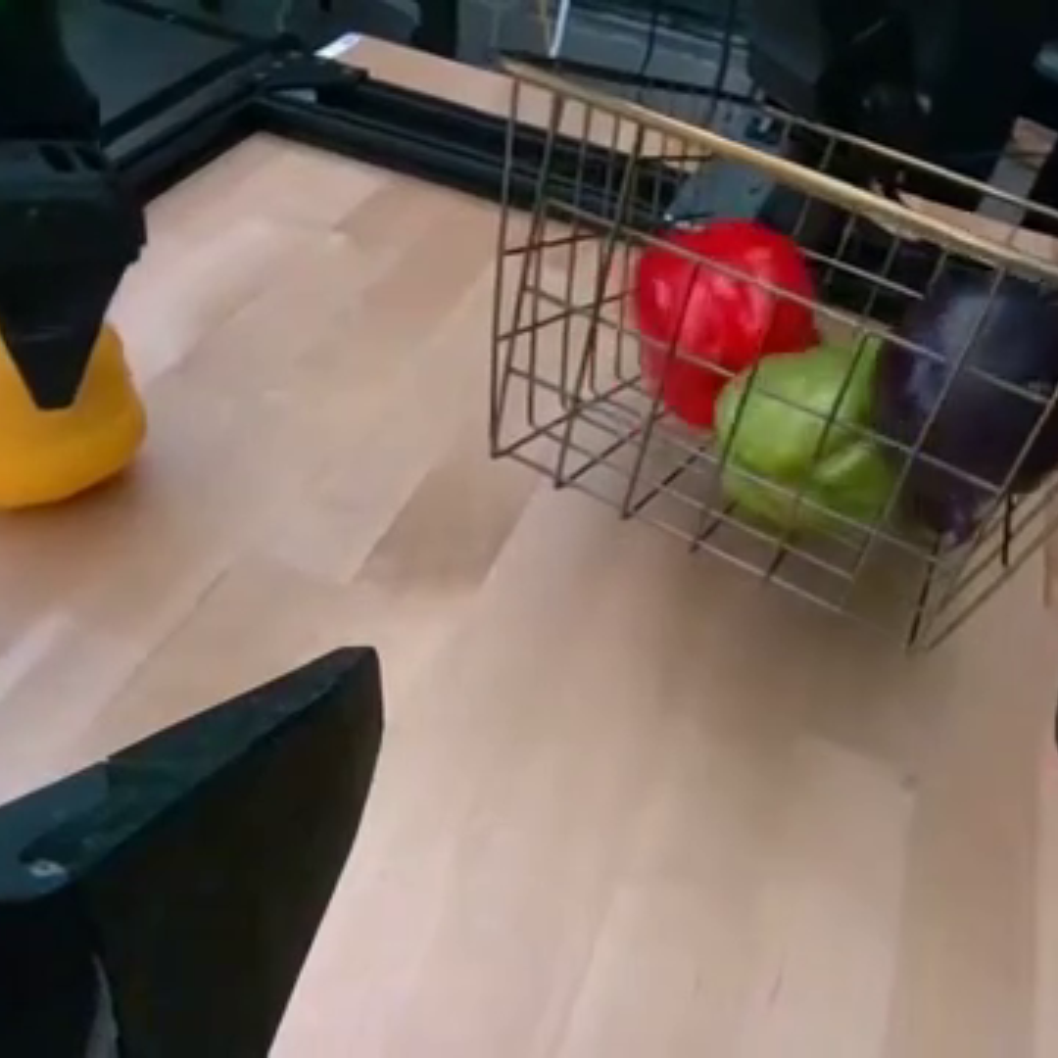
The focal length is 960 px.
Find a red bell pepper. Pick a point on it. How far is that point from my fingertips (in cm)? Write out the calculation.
Where the fingertips would meet: pixel (714, 704), depth ~ 11.0 cm
Red bell pepper: pixel (718, 321), depth ~ 34.2 cm
Ahead = object depth - fingertip depth = 34.2 - 11.0 = 23.2 cm
Right of the fingertips ~ 2.3 cm
Down from the fingertips ~ -9.7 cm
Distance = sqrt(ahead**2 + right**2 + down**2) = sqrt(23.2**2 + 2.3**2 + (-9.7)**2) = 25.3 cm
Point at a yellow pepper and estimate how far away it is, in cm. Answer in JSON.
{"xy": [13, 456], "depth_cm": 34.6}
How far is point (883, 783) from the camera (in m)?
0.349
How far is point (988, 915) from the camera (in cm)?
31.9
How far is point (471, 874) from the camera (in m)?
0.303
